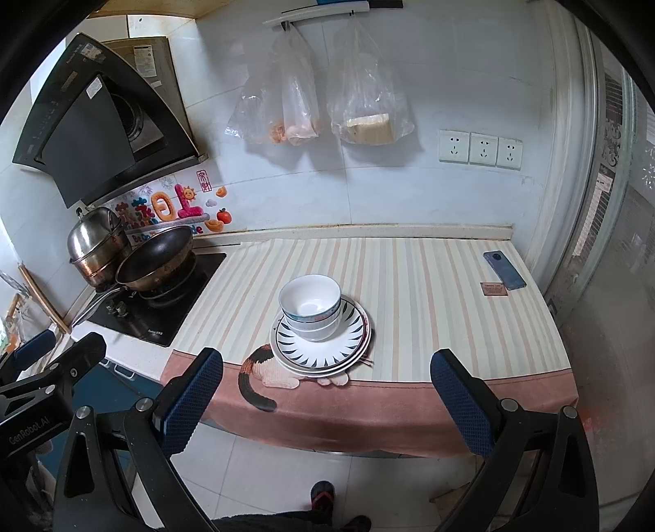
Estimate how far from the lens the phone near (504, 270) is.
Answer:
approx. 58.8cm
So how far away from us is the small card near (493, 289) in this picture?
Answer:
approx. 55.5cm
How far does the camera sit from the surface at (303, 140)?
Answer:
approx. 53.5cm
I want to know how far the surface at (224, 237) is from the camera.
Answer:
approx. 88.6cm
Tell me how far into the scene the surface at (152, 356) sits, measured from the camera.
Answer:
approx. 55.2cm
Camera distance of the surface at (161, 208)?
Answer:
approx. 84.0cm
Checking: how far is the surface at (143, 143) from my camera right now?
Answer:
approx. 56.5cm
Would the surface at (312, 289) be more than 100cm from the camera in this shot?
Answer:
no
